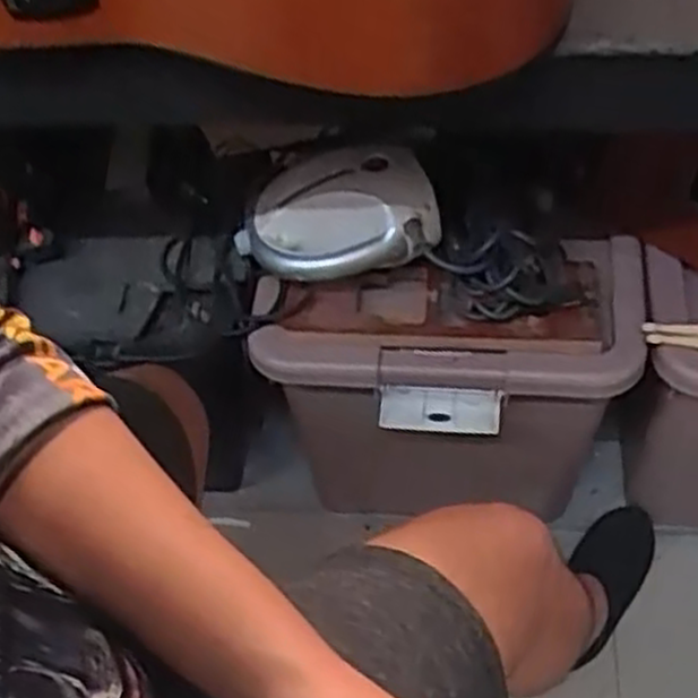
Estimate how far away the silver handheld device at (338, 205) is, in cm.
97.6
